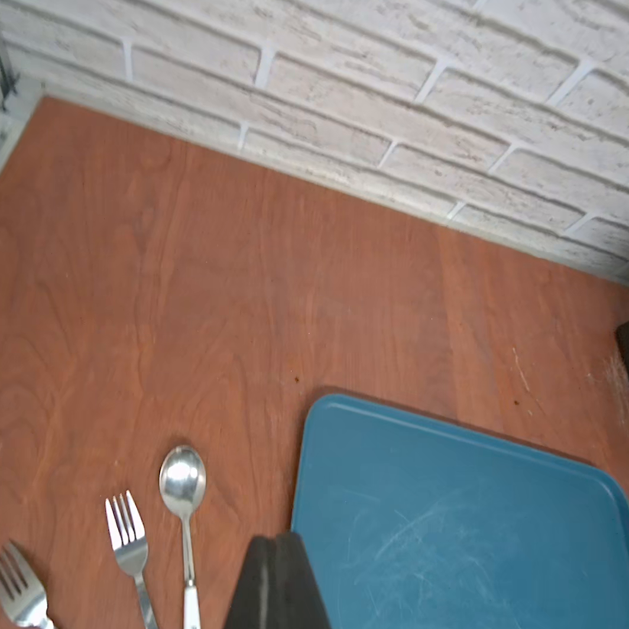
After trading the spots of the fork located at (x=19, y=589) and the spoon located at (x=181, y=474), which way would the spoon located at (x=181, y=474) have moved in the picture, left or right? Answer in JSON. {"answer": "left"}
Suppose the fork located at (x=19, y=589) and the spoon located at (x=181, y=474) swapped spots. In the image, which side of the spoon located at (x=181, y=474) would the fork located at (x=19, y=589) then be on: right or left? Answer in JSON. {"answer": "right"}
